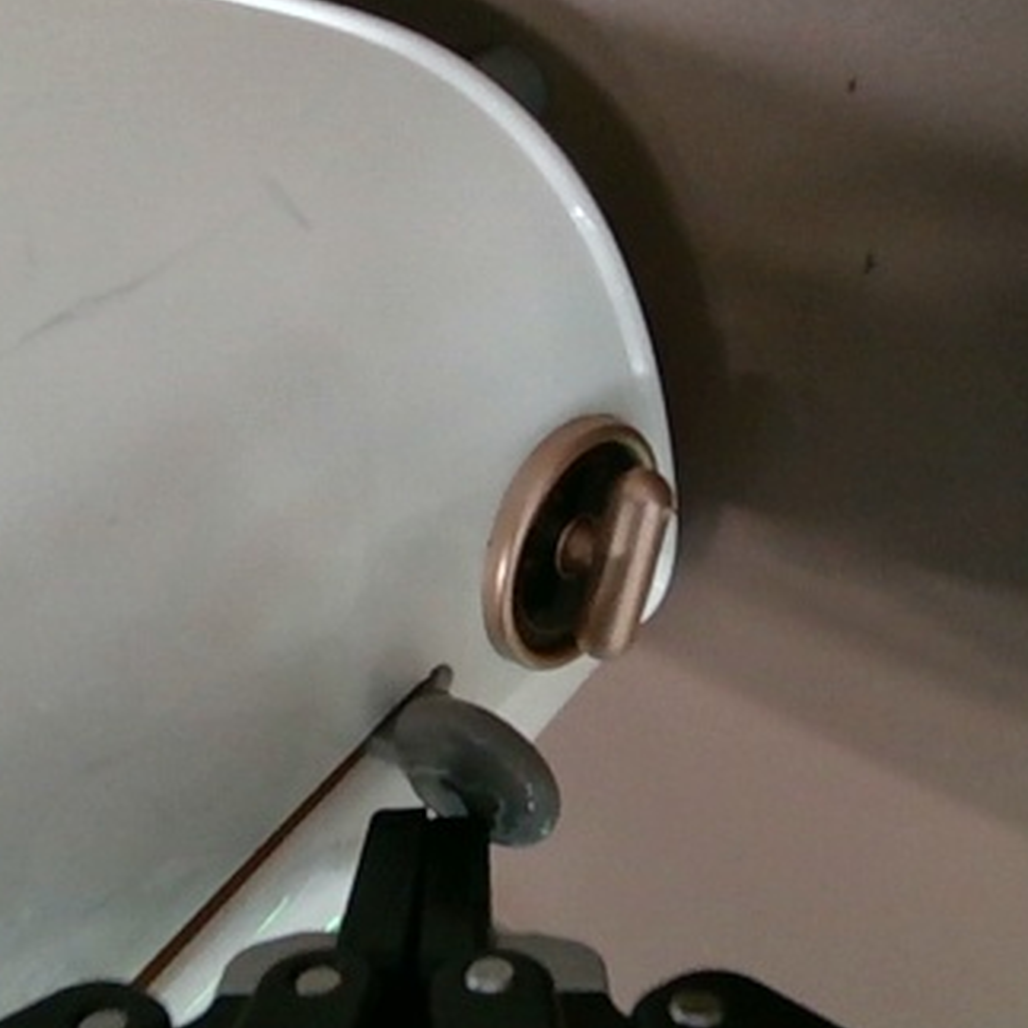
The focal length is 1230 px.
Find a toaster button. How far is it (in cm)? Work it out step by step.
Location: (485, 778)
Endpoints: (402, 711), (547, 835)
Apparent size = sqrt((547 - 402)^2 + (835 - 711)^2) = 191 px
Physical size ≈ 2.4 cm
Depth = focal length * physical size / apparent size = 1230 * 2.4 / 191 = 15.5 cm
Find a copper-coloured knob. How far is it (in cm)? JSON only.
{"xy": [577, 552], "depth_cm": 18.3}
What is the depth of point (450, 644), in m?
0.17
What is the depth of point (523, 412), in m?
0.17
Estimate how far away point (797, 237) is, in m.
0.18
